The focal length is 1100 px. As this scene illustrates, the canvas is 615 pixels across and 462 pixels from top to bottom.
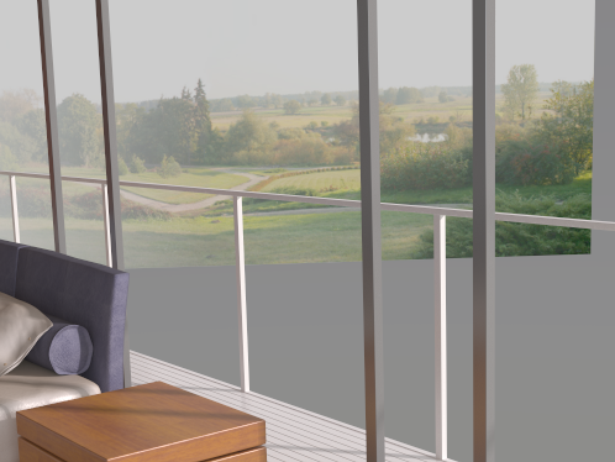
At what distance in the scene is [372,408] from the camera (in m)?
3.52

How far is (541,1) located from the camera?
2363cm

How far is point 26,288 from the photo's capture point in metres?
4.46

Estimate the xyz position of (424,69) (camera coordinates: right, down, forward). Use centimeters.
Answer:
(243, -339, 2383)

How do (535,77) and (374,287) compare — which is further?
(535,77)

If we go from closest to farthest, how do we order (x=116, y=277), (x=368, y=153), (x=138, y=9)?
(x=368, y=153), (x=116, y=277), (x=138, y=9)

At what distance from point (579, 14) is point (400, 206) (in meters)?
20.4

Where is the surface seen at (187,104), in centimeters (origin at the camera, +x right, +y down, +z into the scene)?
(-263, -276, 2393)

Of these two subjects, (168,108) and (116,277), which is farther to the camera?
(168,108)

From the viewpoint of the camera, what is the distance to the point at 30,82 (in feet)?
78.4

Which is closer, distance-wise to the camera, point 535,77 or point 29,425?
point 29,425

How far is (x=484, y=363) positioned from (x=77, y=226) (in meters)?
21.9

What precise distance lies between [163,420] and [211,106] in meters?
20.9

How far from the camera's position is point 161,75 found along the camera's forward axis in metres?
23.8

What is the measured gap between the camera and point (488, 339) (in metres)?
3.17

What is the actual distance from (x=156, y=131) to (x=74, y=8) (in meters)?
3.19

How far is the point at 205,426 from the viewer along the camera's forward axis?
3.31 meters

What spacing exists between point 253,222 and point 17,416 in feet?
68.2

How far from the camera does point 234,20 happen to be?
23.7 m

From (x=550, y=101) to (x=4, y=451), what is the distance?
2146 cm

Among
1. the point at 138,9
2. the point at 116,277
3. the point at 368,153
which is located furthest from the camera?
the point at 138,9

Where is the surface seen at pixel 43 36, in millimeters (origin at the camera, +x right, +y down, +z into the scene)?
(-1224, -906, 5045)

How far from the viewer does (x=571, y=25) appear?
77.7ft
